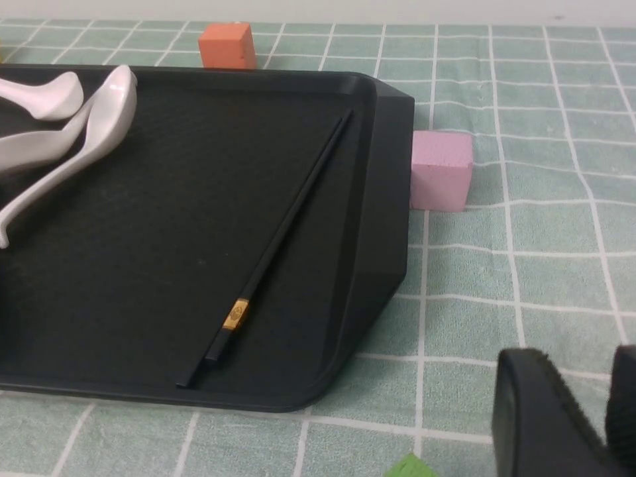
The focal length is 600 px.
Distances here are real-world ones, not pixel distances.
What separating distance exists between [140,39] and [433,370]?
0.406m

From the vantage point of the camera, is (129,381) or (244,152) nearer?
(129,381)

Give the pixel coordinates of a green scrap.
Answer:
(409,468)

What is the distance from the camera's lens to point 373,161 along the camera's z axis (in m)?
0.334

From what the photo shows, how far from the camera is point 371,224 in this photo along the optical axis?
29.7 centimetres

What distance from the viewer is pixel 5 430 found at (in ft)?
0.834

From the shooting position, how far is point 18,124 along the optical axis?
42.5 centimetres

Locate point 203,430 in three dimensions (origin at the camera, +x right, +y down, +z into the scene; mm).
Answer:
(-47, 79, 248)

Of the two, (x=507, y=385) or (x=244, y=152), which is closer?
(x=507, y=385)

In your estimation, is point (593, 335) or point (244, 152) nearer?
point (593, 335)

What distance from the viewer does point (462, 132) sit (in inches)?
15.57

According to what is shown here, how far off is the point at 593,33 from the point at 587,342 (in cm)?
32.4

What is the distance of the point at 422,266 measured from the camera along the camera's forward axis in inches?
12.20

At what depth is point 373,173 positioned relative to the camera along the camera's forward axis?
1.071 ft

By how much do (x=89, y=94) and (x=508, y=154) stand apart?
0.969 feet

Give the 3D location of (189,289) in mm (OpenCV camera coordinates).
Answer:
(-65, 26, 304)

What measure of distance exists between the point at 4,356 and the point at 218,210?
131 mm

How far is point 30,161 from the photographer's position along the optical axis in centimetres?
36.8

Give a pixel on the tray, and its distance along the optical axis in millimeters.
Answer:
[151, 252], 325 millimeters
